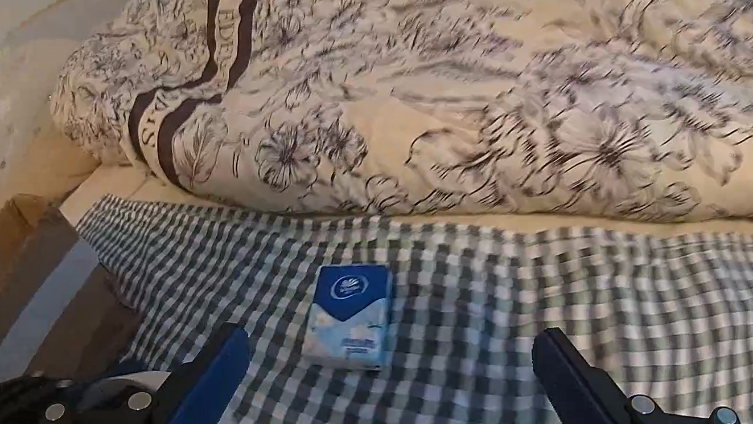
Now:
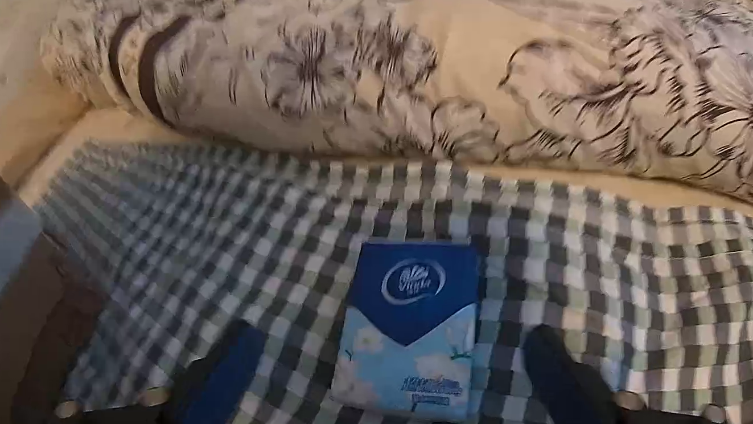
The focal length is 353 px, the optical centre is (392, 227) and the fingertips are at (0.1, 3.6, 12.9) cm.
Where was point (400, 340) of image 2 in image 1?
[341, 319]
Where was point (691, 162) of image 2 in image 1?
[552, 197]
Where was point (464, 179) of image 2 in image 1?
[387, 226]
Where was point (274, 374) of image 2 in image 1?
[269, 349]
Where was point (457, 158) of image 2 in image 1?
[385, 212]
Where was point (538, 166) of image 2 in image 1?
[440, 213]
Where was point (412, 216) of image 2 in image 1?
[355, 251]
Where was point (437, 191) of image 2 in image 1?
[370, 234]
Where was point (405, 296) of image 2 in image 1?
[344, 294]
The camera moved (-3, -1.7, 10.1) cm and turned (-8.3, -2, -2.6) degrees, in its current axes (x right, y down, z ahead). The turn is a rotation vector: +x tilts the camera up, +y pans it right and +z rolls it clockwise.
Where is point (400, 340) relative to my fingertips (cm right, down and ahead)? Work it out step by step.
Same point in image 1: (341, 319)
Lens distortion: small
Without the rotation = (341, 319) rotated by (8.3, 2, 2.6) degrees = (352, 264)
Shift in y = 264 − 340 = -76 px
Pixels from centre = 264 − 227 = 37 px
Depth = (focal length × move down − pixels from centre × move ahead) / shift = (353 × (-1.7) − 37 × 10.1) / (-76) = (-600.1 − 373.7) / (-76) = -973.8 / (-76) = 12.8 cm
Right of the camera ≈ 0.3 cm
Down from the camera ≈ 4.3 cm
Offset = (right, down, depth) − fingertips = (0.3, 4.3, 12.8) − (0.1, 3.6, 12.9) = (0.2, 0.7, -0.1) cm
Is that point where the fingertips would close? yes
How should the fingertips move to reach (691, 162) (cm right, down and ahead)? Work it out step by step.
Same point in image 1: (552, 197)
Lens distortion: too large to triangulate
Estimated depth ≈ 13.6 cm
Right of the camera ≈ 16.1 cm
Down from the camera ≈ -3.5 cm
Offset = (right, down, depth) − fingertips = (16.1, -3.5, 13.6) − (0.1, 3.6, 12.9) = (16.0, -7.1, 0.7) cm
Is that point where the fingertips would close? no
